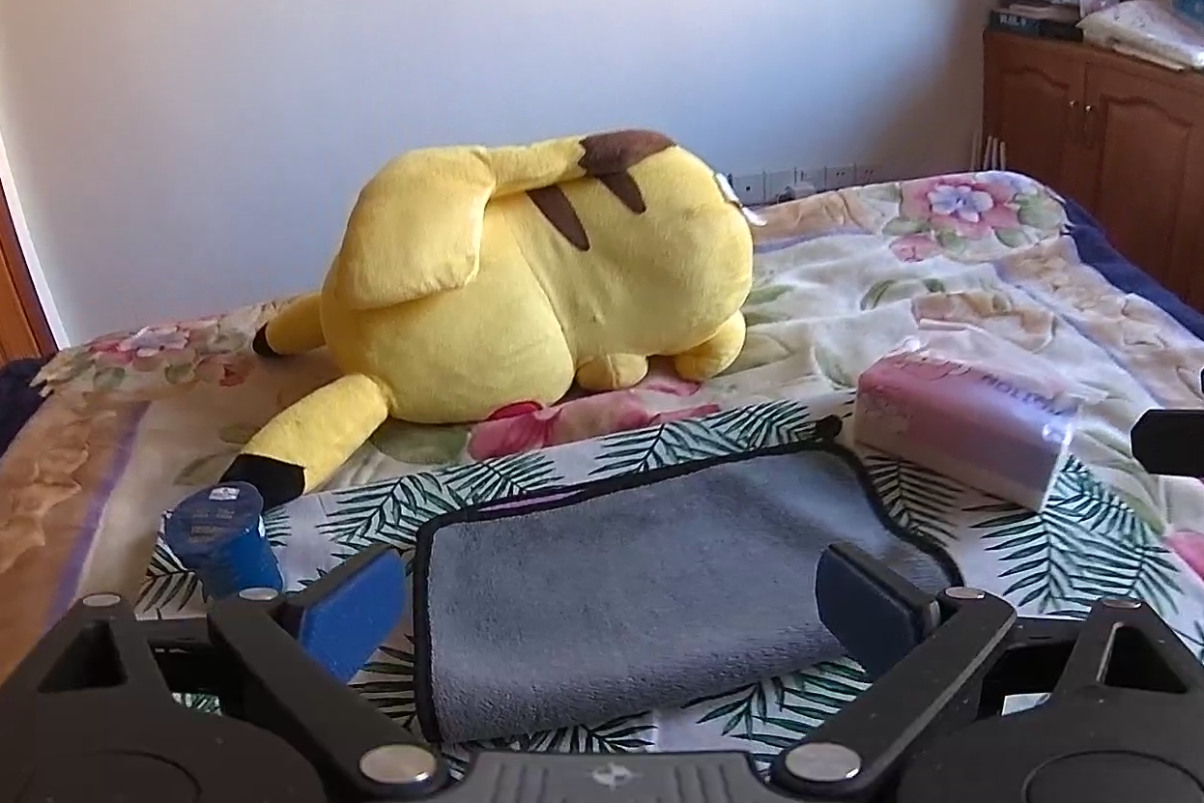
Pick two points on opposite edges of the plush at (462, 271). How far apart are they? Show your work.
Physical size ≈ 22.1 cm
Opposite edges: (427, 150), (502, 406)
Apparent size = √((502 − 427)² + (406 − 150)²) = 267 px
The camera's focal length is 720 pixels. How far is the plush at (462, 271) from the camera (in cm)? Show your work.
Depth = focal length × physical size / apparent size = 720 × 22.1 / 267 = 59.6 cm
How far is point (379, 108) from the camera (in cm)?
140.2
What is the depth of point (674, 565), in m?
0.404
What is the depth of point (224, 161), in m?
1.372
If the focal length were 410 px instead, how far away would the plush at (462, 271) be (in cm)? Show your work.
Depth = focal length × physical size / apparent size = 410 × 22.1 / 267 = 33.9 cm
